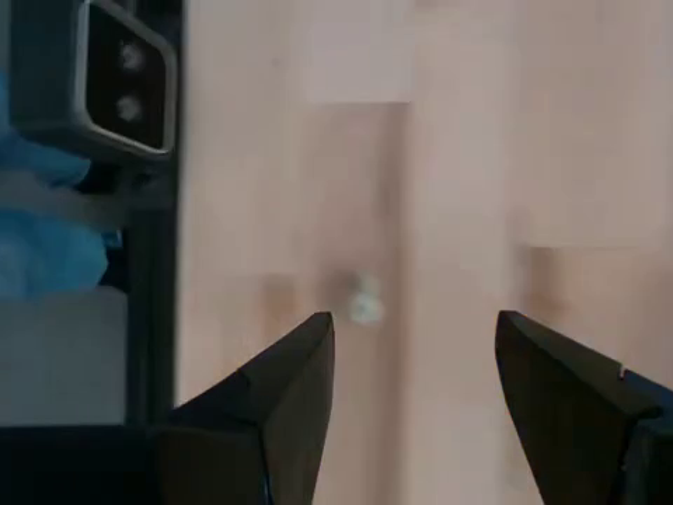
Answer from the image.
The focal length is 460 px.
<question>closest to cam between the point at [292, 483] and the point at [483, 389]?</question>
<answer>the point at [292, 483]</answer>
<question>How far away does the point at [574, 373] sit from the point where this was shot?</question>
<answer>roughly 6.9 cm</answer>
<question>What's the distance to the point at [73, 131] from the camera position?</question>
<answer>roughly 15.0 cm</answer>
<question>How far away does the point at [628, 205] sit from the point where this was shot?</question>
<answer>roughly 16.0 cm</answer>
<question>Give the depth of the point at [530, 357] relative to the camera.</question>
<answer>roughly 8.2 cm</answer>
<question>please estimate depth for the point at [515, 119]</question>
<answer>roughly 16.9 cm</answer>
<question>What's the length of the vector from the point at [292, 483] to the point at [628, 205]?</question>
<answer>roughly 15.5 cm</answer>
